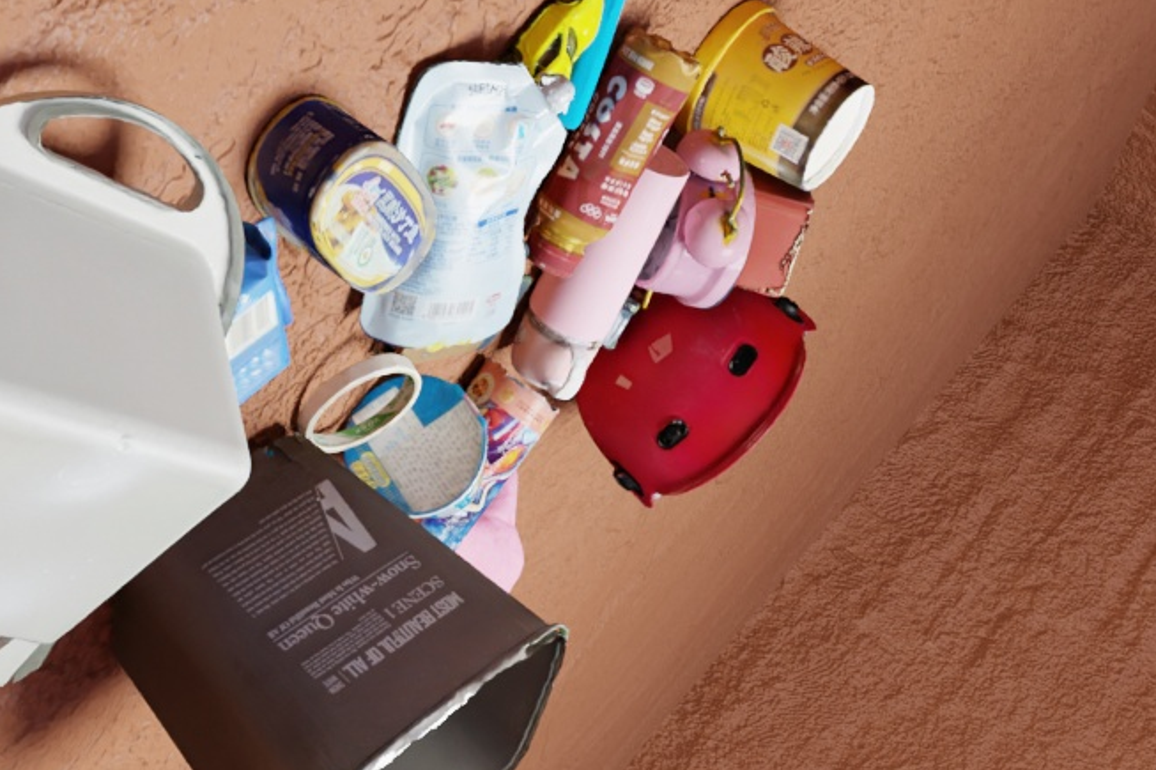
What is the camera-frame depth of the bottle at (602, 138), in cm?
111.4
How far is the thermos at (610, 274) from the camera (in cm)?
119.9
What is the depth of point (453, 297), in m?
1.079
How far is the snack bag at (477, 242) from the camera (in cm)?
97.6
